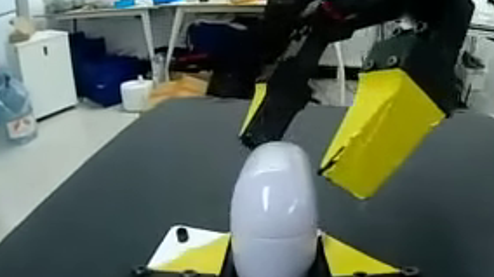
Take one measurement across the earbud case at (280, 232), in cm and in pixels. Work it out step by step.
Real span ≈ 2.2 cm
Edge pixels: (230, 232), (317, 232)
Apparent span = 317 − 230 = 87 px
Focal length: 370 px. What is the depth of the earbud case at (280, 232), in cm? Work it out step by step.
Distance from the camera = focal length × real span / apparent span = 370 × 2.2 / 87 = 9.4 cm
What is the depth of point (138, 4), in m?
2.714
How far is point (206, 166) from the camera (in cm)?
49.0
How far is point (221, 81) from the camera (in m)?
2.559
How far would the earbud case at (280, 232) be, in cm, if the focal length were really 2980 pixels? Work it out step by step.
Distance from the camera = focal length × real span / apparent span = 2980 × 2.2 / 87 = 75.4 cm
